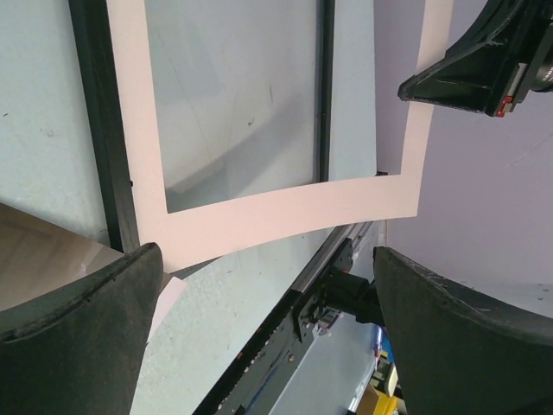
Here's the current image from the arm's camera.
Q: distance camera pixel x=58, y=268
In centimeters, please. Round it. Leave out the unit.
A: 24
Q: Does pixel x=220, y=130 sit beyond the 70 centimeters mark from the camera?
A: no
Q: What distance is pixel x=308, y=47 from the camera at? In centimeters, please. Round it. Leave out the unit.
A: 45
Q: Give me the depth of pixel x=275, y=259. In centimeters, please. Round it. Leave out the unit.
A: 48
